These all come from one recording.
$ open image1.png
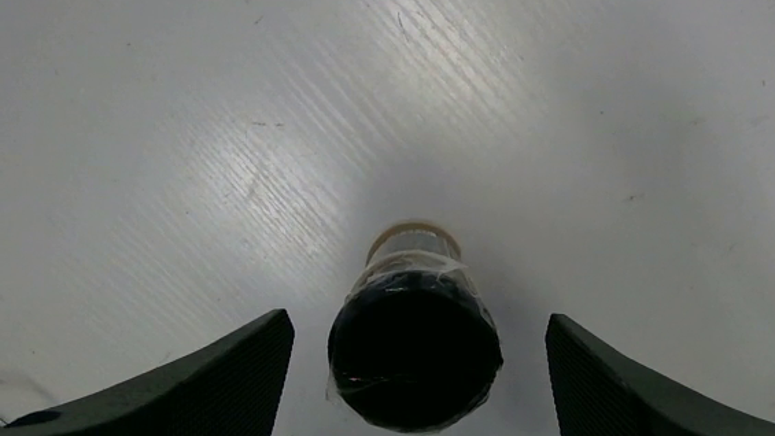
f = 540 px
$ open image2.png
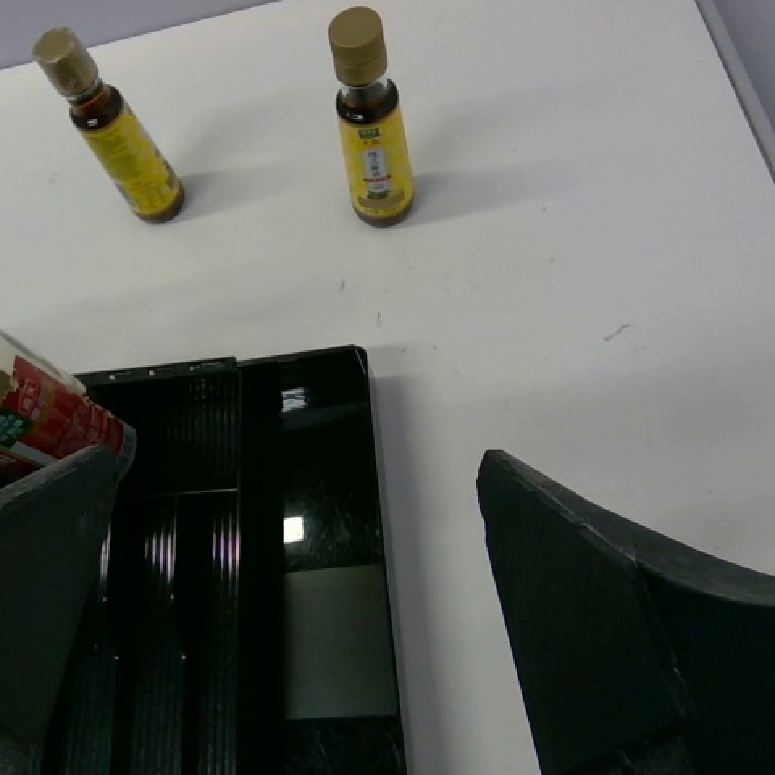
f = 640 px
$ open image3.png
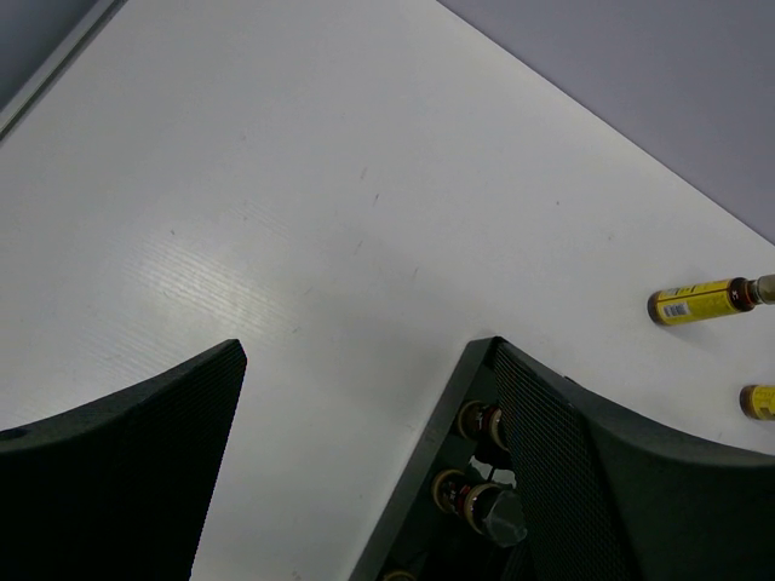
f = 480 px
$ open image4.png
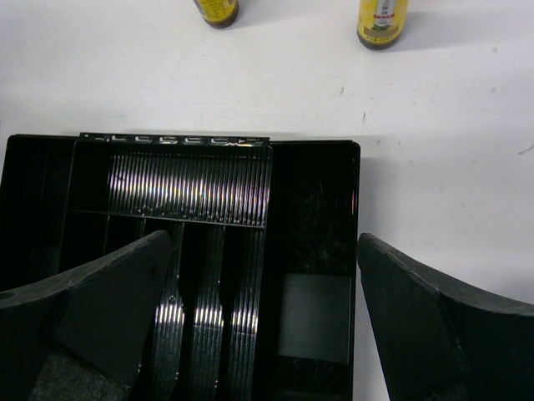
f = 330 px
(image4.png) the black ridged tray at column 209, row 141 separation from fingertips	18.0 centimeters
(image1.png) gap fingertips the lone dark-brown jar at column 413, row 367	2.9 centimeters
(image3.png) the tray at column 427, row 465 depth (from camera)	41.1 centimeters
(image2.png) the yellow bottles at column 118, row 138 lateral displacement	12.7 centimeters left
